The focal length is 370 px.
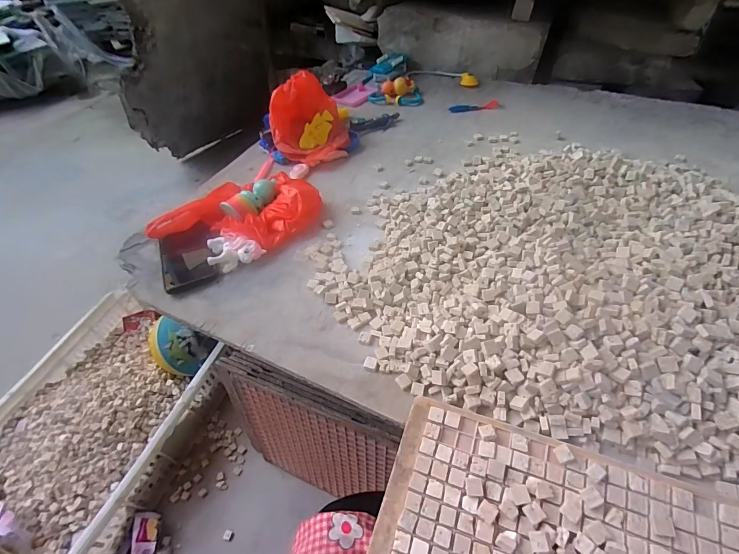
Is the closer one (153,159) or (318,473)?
(318,473)

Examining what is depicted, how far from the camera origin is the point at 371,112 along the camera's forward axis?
0.946m

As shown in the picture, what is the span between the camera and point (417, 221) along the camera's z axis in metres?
0.616

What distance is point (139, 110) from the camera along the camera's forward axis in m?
1.332

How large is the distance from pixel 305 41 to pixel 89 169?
1.314m

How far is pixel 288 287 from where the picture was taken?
0.575m

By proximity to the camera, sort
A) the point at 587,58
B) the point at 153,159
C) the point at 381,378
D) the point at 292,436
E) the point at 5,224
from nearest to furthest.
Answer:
the point at 381,378 < the point at 292,436 < the point at 587,58 < the point at 5,224 < the point at 153,159

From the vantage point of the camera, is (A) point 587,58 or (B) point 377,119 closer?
(B) point 377,119

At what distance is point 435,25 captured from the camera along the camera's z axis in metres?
1.049

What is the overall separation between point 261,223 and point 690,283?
61.7 cm

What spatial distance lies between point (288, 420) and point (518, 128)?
0.784m

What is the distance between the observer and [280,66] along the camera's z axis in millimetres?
1328

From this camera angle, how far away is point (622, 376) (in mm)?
385

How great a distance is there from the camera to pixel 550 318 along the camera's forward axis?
1.409 ft

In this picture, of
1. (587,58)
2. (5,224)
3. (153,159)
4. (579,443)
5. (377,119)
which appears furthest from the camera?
(153,159)

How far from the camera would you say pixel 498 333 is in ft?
1.462

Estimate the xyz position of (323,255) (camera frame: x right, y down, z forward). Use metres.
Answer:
(-0.075, -0.035, 0.611)

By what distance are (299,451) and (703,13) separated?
132.8cm

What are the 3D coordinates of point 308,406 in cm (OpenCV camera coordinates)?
(-10.1, 21.6, 61.9)

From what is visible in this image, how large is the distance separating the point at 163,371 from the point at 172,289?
1.690 feet

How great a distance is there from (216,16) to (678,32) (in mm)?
1323

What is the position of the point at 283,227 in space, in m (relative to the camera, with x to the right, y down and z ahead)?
(-0.148, -0.085, 0.641)
